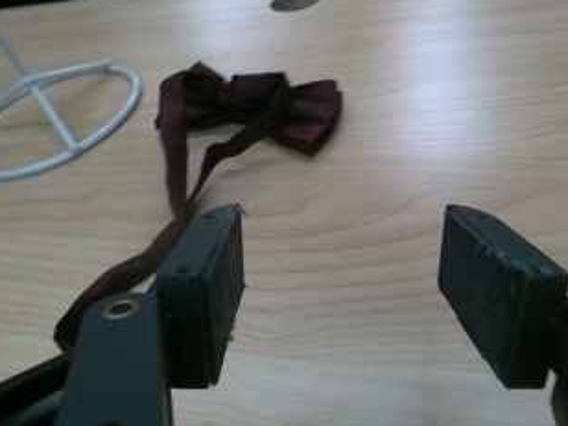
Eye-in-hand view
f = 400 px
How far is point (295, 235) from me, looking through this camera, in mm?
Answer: Around 189 millimeters.
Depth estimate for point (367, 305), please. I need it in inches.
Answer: Around 6.2 inches.
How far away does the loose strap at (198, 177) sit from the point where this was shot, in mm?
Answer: Around 232 millimeters.
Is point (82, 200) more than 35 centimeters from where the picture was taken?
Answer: No.
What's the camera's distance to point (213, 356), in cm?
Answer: Around 7.4 centimeters.
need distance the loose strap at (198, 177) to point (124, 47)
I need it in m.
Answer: Around 0.221 meters.
